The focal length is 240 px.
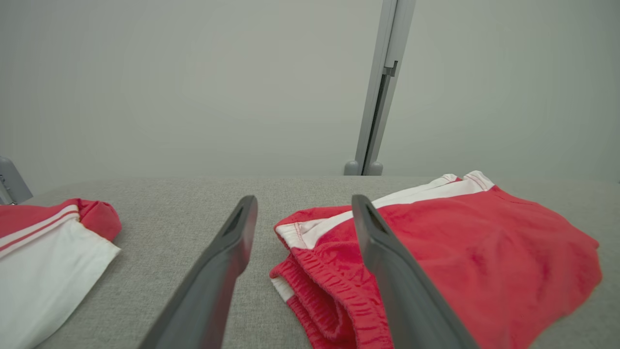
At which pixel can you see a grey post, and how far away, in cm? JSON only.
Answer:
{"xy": [382, 87], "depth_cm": 60.8}

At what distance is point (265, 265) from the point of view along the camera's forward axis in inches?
7.84

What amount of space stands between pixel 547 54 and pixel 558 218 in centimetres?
58.9

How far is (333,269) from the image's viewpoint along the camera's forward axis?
16.0 centimetres

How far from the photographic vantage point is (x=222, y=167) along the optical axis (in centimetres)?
66.9

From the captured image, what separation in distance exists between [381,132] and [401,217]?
0.472 m

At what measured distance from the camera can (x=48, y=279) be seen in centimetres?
15.3

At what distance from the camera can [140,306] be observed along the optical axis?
6.43 inches

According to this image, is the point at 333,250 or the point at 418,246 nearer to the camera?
the point at 333,250

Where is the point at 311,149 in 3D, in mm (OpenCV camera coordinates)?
(2, -100, 664)

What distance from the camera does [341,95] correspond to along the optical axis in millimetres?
594

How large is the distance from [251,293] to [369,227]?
0.131m

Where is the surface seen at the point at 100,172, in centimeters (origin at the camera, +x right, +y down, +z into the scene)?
(-58.1, -3.6, 64.0)

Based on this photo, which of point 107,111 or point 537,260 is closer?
point 537,260

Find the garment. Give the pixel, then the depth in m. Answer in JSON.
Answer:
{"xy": [484, 257], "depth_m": 0.188}

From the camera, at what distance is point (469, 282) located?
0.163 m

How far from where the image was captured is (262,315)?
0.163m

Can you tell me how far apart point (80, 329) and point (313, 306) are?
0.506ft

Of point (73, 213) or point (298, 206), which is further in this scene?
point (298, 206)
